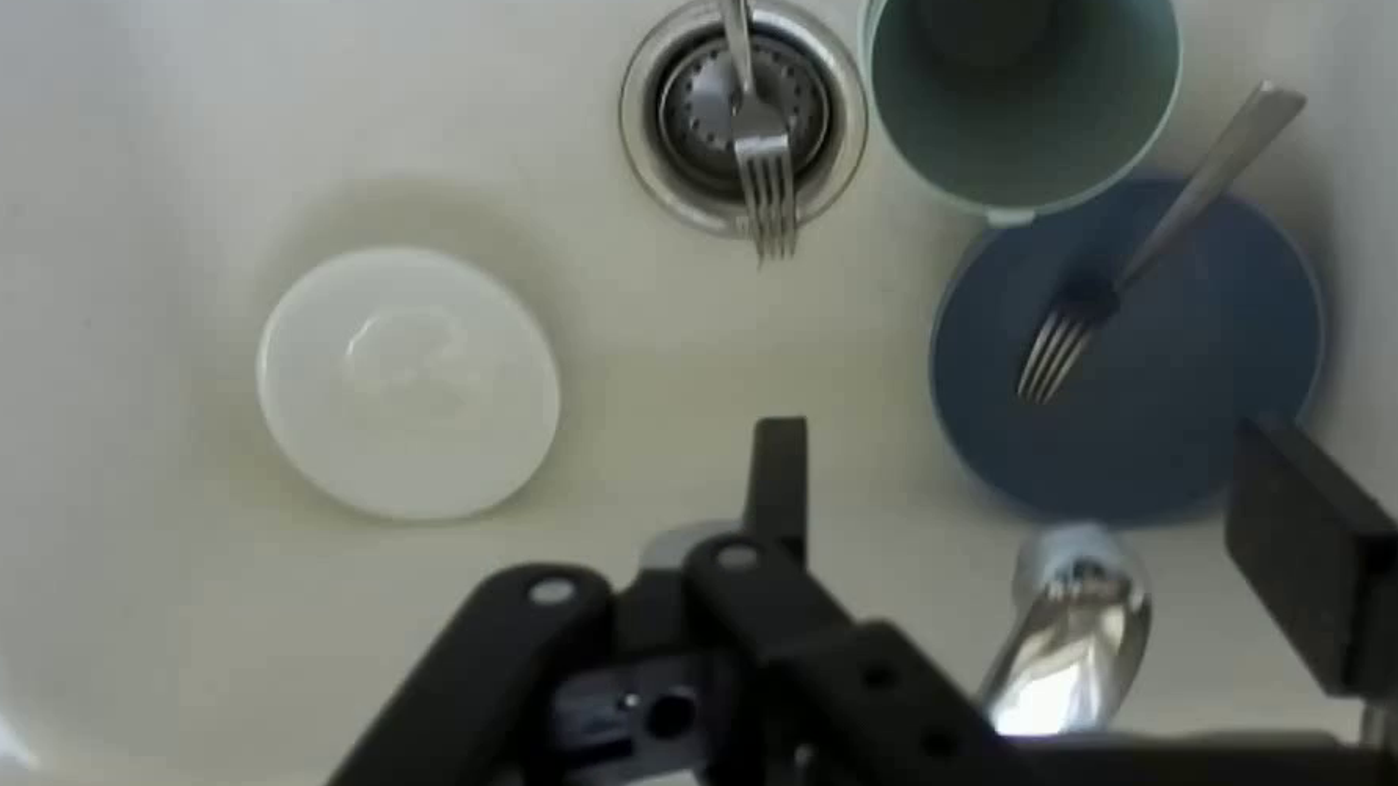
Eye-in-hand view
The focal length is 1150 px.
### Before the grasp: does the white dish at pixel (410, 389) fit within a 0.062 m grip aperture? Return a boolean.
false

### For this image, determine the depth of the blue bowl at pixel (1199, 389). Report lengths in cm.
51.8 cm.

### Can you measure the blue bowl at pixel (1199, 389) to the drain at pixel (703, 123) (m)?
The distance is about 0.256 m.

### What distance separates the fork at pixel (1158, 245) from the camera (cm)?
Its depth is about 47.5 cm.

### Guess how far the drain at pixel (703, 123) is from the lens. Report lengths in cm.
It's roughly 52.8 cm from the lens.

